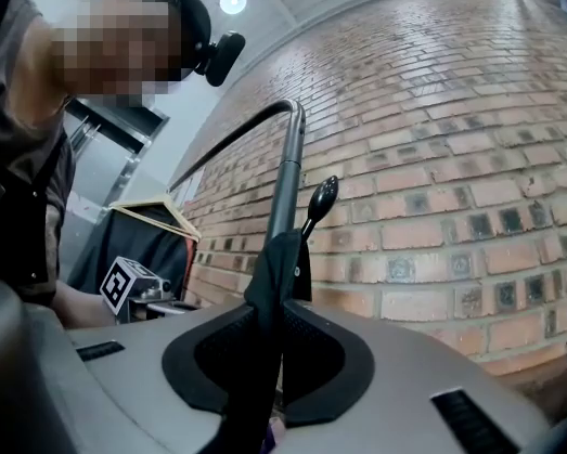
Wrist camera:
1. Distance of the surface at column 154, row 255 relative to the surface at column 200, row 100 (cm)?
348.2
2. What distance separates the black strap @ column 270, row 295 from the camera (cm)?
10.4
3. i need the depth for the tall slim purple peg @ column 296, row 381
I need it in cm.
no tall slim purple peg in this image
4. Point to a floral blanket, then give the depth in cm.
floral blanket not found
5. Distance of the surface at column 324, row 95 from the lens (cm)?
58.1
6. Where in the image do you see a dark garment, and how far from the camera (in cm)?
column 139, row 246, 56.7 centimeters
